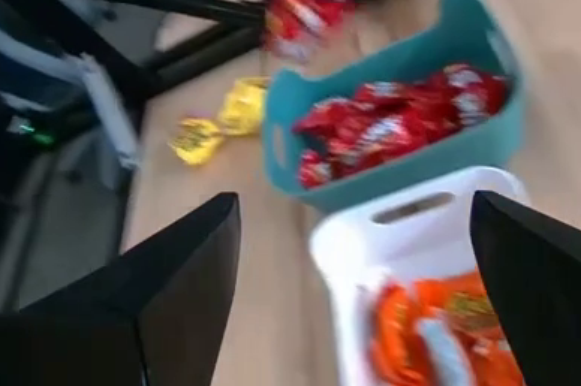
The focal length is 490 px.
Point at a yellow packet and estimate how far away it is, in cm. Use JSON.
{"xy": [198, 138], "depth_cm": 56.7}
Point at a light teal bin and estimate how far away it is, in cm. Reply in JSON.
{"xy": [464, 38], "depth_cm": 42.4}
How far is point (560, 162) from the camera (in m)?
0.36
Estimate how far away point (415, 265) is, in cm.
36.5
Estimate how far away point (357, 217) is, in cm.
33.4
